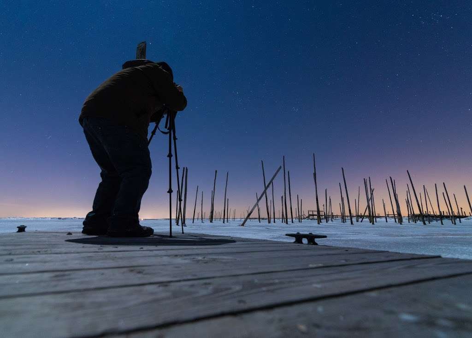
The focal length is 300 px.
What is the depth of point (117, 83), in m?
2.215
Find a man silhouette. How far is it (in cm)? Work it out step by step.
Location: (125, 141)
Edge pixels: (109, 235), (141, 59)
Size in pixels = √((141 - 109)² + (235 - 59)²) = 179 px
Real size ≈ 134.9 cm
Depth = focal length · real size / size in pixels = 300 · 134.9 / 179 = 226.1 cm
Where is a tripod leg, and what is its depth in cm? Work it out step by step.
Location: (170, 184)
Edge pixels: (170, 130), (171, 236)
Size in pixels = √((171 - 170)² + (236 - 130)²) = 106 px
Real size ≈ 91.1 cm
Depth = focal length · real size / size in pixels = 300 · 91.1 / 106 = 257.8 cm
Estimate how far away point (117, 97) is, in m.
2.208
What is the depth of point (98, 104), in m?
2.182
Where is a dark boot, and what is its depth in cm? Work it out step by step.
Location: (126, 227)
Edge pixels: (109, 224), (153, 232)
Size in pixels = √((153 - 109)² + (232 - 224)²) = 45 px
Real size ≈ 32.1 cm
Depth = focal length · real size / size in pixels = 300 · 32.1 / 45 = 214.0 cm
